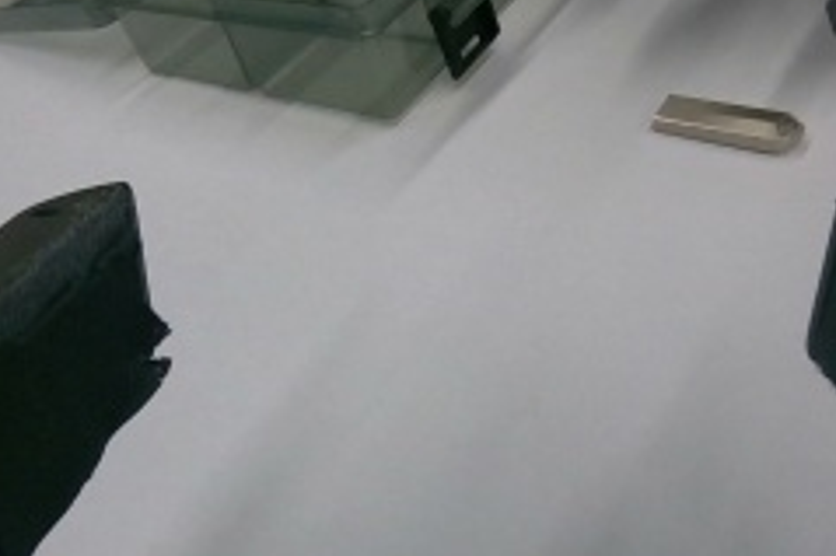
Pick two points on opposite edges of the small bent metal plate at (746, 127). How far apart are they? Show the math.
Physical size ≈ 3.8 cm
Edges: (657, 113), (799, 136)
Size in pixels = √((799 − 657)² + (136 − 113)²) = 144 px
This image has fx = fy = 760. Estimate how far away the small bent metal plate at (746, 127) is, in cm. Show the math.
Distance = focal length × physical size ÷ size in pixels = 760 × 3.8 ÷ 144 = 20.1 cm
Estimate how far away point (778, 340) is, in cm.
16.1
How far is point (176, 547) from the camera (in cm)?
15.6
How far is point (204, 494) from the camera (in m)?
0.16
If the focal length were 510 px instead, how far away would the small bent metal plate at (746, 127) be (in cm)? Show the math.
Distance = focal length × physical size ÷ size in pixels = 510 × 3.8 ÷ 144 = 13.5 cm
